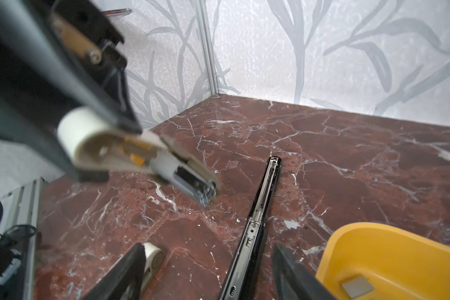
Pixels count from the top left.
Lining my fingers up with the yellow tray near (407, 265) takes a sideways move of 7.7 inches to the right.
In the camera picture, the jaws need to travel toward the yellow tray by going down.
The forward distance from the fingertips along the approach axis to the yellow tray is 1.5 inches.
